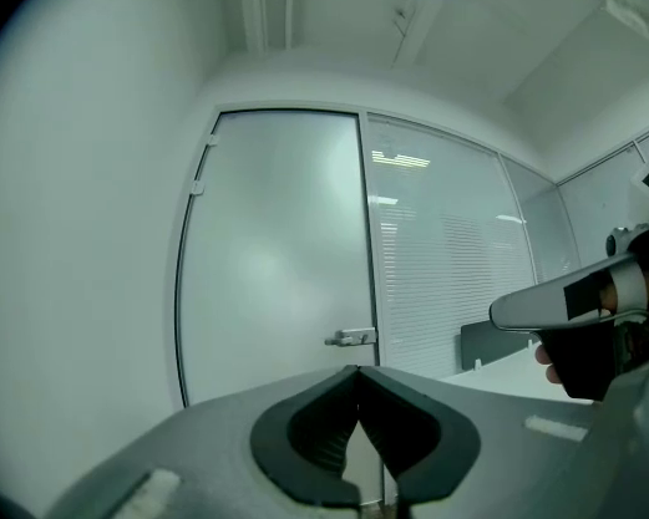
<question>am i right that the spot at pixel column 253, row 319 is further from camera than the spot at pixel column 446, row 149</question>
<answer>Nope</answer>
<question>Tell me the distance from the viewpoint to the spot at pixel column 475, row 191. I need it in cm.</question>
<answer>98.1</answer>
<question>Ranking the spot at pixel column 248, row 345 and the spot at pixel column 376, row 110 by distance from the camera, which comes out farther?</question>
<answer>spot at pixel column 376, row 110</answer>
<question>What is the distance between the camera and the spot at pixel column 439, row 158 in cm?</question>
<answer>102.1</answer>
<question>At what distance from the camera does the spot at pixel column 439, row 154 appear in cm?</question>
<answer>103.1</answer>
